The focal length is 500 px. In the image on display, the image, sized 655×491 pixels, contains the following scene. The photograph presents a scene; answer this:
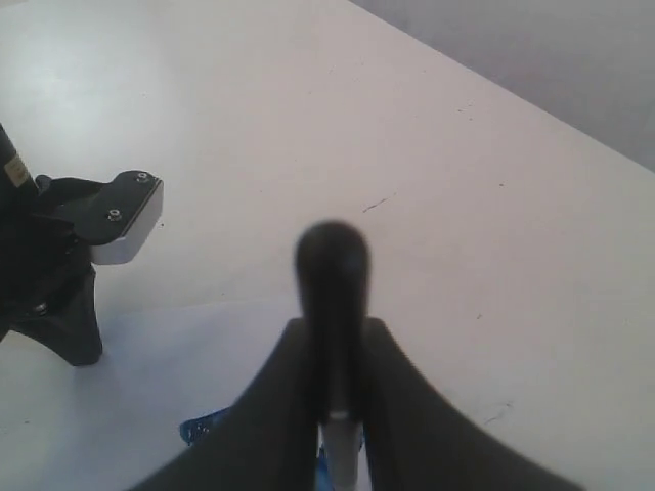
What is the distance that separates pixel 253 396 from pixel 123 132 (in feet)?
1.90

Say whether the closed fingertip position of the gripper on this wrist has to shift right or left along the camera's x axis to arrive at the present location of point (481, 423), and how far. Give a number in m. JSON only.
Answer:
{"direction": "right", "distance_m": 0.106}

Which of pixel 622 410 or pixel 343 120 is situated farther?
pixel 343 120

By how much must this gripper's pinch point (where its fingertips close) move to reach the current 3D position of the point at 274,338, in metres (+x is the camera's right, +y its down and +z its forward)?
(-0.043, 0.057, 0.281)

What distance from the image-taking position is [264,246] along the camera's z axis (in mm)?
470

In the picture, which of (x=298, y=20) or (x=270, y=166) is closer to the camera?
(x=270, y=166)

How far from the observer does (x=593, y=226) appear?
47.8cm

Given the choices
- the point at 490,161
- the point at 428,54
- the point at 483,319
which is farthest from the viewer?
the point at 428,54

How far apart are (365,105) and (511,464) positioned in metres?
0.60

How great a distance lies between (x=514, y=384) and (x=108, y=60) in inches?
26.32

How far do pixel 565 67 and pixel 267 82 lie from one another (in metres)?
0.40

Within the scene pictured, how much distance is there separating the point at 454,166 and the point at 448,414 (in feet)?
1.61

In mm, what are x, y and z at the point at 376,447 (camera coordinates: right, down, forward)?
(9, 40, 91)

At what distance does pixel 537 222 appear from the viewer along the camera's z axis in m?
0.48

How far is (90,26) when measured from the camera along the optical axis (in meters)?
0.81

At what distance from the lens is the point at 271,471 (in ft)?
0.21

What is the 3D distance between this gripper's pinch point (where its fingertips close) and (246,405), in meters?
0.04

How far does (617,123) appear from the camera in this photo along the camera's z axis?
638 mm

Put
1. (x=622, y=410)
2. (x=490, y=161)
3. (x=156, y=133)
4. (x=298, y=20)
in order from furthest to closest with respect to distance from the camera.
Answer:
1. (x=298, y=20)
2. (x=156, y=133)
3. (x=490, y=161)
4. (x=622, y=410)

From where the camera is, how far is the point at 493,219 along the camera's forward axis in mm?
487

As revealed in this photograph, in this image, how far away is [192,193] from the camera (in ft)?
1.72

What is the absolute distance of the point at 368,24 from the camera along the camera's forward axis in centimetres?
79.0

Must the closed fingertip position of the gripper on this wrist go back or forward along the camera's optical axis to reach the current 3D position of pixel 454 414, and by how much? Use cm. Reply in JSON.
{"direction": "back", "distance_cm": 4.2}

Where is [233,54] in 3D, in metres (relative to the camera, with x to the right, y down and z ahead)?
(-0.134, -0.245, 0.730)

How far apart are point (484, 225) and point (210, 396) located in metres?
0.29

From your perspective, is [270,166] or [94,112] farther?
[94,112]

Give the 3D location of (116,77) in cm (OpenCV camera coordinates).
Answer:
(-28.7, -20.1, 69.4)
